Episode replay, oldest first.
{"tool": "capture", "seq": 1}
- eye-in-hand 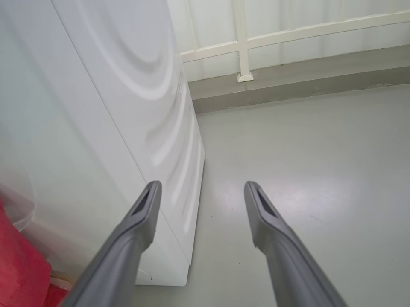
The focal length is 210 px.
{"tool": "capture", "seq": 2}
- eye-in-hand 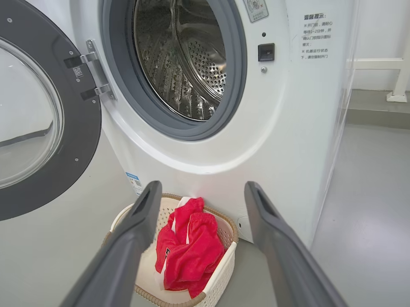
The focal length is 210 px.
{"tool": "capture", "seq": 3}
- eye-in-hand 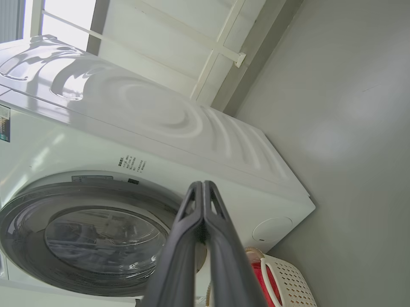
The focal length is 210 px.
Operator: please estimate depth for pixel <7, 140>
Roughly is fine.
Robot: 13 inches
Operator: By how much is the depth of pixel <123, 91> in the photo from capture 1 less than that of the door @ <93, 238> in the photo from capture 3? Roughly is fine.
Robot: 12 inches
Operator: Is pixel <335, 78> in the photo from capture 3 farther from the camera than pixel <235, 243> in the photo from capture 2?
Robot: yep
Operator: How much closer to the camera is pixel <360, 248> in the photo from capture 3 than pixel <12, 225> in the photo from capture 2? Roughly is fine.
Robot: 15 inches
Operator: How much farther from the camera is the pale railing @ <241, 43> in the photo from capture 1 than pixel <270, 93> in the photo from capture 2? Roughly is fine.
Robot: 24 inches
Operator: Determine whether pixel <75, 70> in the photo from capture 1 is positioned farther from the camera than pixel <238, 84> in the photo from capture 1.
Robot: nope
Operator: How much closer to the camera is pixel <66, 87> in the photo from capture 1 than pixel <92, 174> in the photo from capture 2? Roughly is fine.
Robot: 34 inches
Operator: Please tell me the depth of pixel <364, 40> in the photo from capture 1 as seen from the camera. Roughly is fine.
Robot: 39 inches
